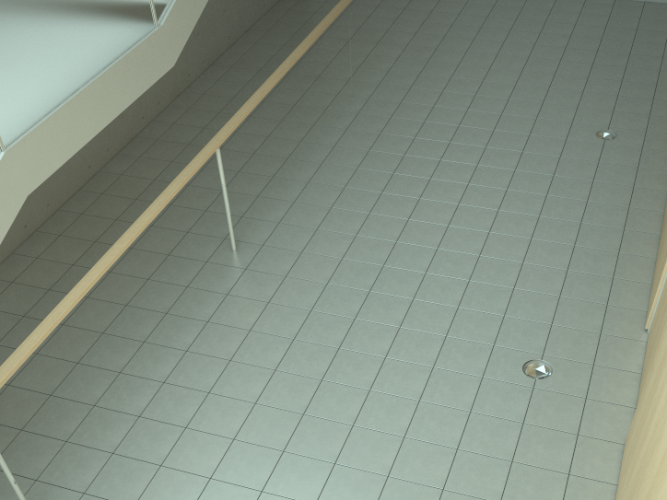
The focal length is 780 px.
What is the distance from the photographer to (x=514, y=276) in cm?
580

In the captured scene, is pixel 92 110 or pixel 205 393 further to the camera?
pixel 205 393

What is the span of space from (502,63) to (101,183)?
13.9ft

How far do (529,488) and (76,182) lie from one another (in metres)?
4.74

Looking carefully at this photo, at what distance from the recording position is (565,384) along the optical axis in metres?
4.85

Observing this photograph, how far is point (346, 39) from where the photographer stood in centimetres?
951

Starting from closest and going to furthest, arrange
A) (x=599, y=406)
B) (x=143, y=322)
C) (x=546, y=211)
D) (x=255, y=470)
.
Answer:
(x=255, y=470) < (x=599, y=406) < (x=143, y=322) < (x=546, y=211)

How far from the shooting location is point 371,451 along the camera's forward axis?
14.6ft

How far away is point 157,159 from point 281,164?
1.12 metres

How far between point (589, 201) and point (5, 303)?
4.54 meters

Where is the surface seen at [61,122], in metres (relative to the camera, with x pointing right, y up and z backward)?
(-1.39, 0.61, -4.38)

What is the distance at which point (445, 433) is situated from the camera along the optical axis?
14.9 ft

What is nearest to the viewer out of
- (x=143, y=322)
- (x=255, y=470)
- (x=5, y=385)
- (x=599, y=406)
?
(x=255, y=470)

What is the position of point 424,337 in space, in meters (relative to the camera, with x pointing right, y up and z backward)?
(0.61, -0.57, -5.29)

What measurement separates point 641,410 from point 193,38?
6276 mm

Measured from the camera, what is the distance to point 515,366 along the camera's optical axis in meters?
5.00

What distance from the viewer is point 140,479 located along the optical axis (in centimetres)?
436

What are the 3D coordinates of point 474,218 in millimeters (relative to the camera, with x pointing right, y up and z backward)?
(1109, 227, -6457)

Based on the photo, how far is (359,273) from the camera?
5.92 metres

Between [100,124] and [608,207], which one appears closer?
[100,124]

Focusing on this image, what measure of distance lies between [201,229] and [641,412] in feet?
12.5

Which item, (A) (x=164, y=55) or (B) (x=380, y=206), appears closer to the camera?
(A) (x=164, y=55)

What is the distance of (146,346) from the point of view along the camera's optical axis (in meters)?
5.35
